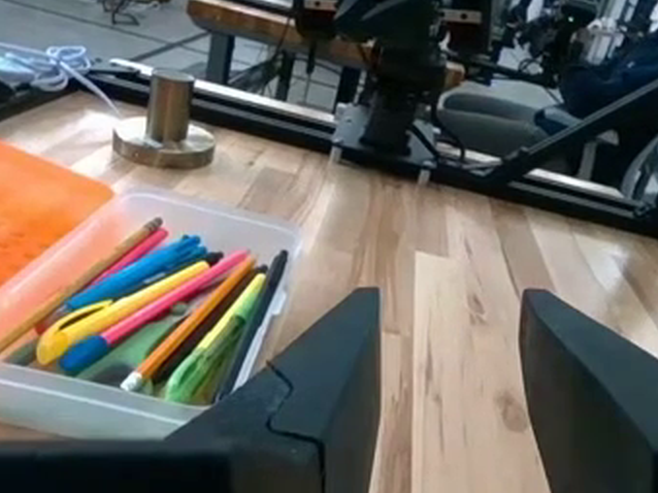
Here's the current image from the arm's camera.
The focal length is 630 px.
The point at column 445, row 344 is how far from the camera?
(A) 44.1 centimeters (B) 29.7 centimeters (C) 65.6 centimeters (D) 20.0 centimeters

(A) 44.1 centimeters

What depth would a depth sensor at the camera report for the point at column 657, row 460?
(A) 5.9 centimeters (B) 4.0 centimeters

(A) 5.9 centimeters

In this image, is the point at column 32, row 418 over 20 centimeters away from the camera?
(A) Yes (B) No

(A) Yes

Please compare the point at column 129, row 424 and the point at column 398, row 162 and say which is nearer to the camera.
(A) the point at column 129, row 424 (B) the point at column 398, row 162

(A) the point at column 129, row 424

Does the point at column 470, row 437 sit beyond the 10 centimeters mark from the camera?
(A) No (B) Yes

(B) Yes

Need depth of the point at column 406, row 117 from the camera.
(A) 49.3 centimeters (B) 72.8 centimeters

(B) 72.8 centimeters

